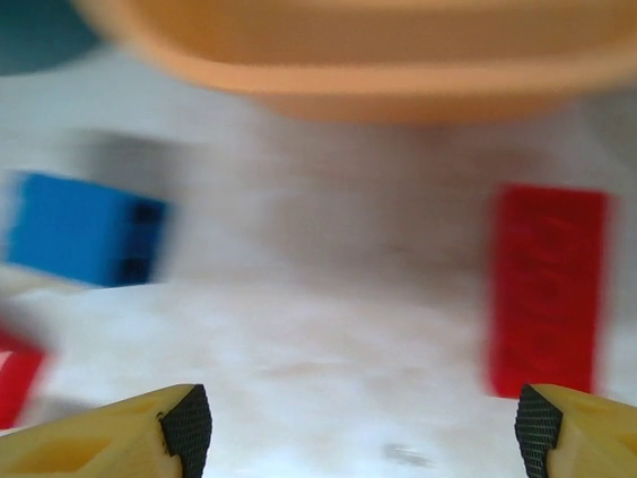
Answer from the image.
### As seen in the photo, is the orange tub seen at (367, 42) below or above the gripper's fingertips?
above

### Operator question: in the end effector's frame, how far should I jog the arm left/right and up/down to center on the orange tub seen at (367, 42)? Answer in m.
right: 0.002m, up: 0.067m

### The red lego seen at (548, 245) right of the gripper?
yes

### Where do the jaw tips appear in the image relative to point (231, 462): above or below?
above

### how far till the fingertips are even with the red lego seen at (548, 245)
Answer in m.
around 0.050m

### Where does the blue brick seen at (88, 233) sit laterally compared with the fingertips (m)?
left: 0.087m

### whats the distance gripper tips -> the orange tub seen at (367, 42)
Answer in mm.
around 126mm

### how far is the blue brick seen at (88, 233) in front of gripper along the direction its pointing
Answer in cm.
around 5.8cm

